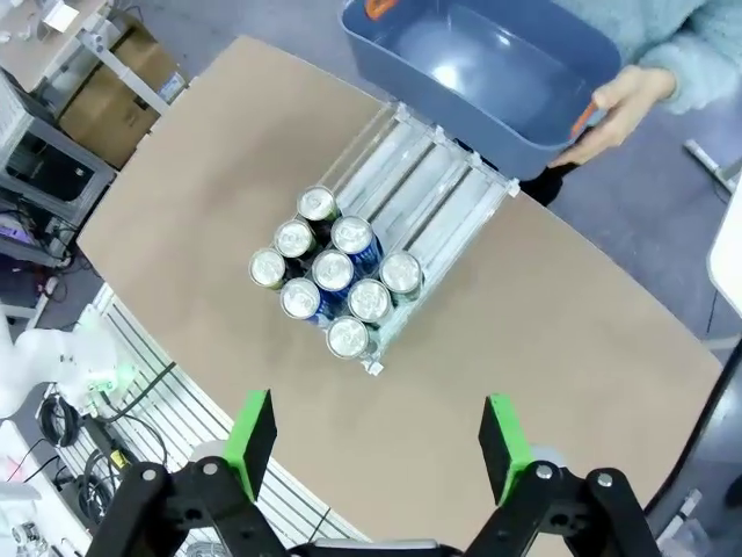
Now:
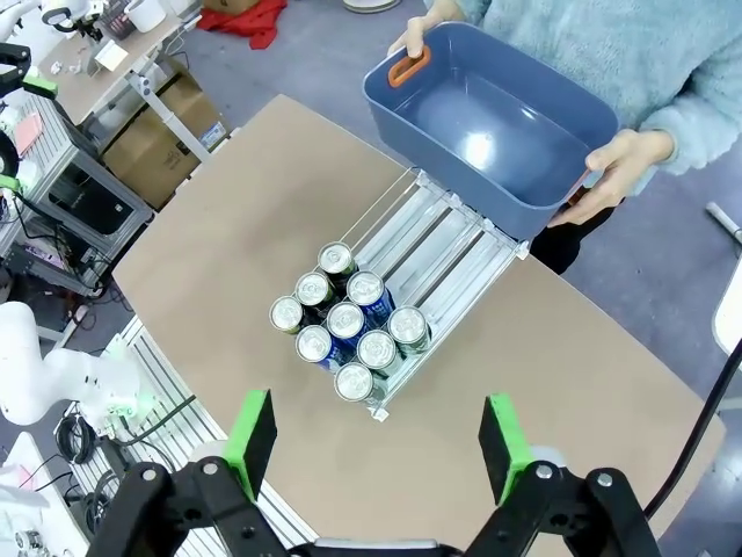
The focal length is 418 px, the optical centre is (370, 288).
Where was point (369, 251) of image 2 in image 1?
[350, 193]
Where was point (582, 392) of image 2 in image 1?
[582, 334]
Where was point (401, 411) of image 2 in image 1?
[396, 363]
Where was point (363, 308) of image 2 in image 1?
[351, 256]
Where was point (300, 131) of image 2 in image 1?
[267, 72]
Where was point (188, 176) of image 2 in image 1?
[148, 131]
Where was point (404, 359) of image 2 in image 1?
[395, 307]
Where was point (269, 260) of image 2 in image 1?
[242, 211]
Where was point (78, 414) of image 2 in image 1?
[57, 395]
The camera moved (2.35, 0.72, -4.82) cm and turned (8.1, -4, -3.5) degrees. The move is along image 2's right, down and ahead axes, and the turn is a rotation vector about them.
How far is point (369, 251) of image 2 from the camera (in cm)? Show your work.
Match in image 1: (350, 193)
Lens distortion: small
Without the rotation = (350, 193) rotated by (-8.1, 4, 3.5) degrees = (383, 253)
Parallax in x = 383 - 369 = 14 px
Pixels from centre = 383 - 370 = 13 px
Depth = (focal length * move right - pixels from centre * move ahead) / parallax = (418 * 2.35 - 13 * (-4.82)) / 14 = (982.3 - (-62.66)) / 14 = 1044.96 / 14 = 74.6 cm
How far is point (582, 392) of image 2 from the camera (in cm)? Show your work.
Match in image 1: (582, 334)
Lens distortion: too large to triangulate
Estimated depth ~ 60.6 cm
